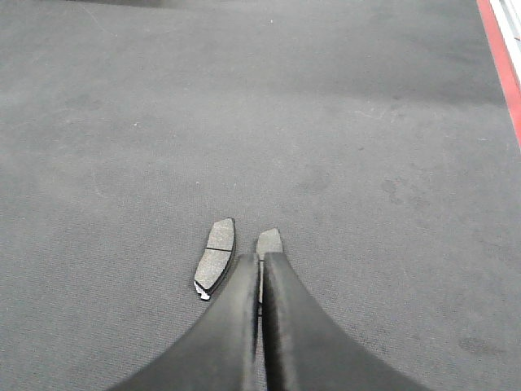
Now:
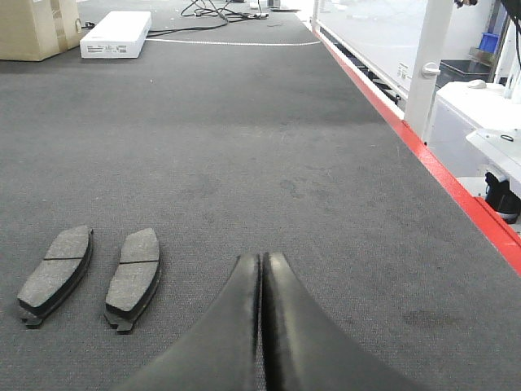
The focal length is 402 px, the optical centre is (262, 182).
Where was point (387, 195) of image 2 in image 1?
[479, 211]
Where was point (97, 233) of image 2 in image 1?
[237, 222]
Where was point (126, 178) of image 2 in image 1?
[255, 164]
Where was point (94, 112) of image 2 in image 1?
[223, 71]
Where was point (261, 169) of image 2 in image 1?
[367, 162]
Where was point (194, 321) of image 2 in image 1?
hidden
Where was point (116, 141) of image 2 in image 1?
[244, 114]
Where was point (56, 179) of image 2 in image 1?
[203, 159]
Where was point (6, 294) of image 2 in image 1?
[185, 270]
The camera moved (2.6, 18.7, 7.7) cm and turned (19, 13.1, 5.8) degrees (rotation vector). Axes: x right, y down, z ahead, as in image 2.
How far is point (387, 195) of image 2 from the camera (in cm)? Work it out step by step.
Match in image 1: (479, 211)
Lens distortion: small
Without the rotation = (479, 211) rotated by (-19, -13.1, -5.8) degrees = (390, 326)
Parallax in y = 326 - 195 = 131 px
Pixels from centre = 326 - 182 = 144 px
Depth = (focal length × move down - pixels from centre × move ahead) / parallax = (402 × 18.7 - 144 × 7.7) / 131 = (7517.4 - 1108.8) / 131 = 6408.6 / 131 = 48.9 cm
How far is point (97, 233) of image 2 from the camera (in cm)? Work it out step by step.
Match in image 1: (237, 222)
Lens distortion: small
Without the rotation = (237, 222) rotated by (-19, -13.1, -5.8) degrees = (146, 380)
Parallax in y = 380 - 233 = 147 px
Pixels from centre = 380 - 182 = 198 px
Depth = (focal length × move down - pixels from centre × move ahead) / parallax = (402 × 18.7 - 198 × 7.7) / 147 = (7517.4 - 1524.6) / 147 = 5992.8 / 147 = 40.8 cm
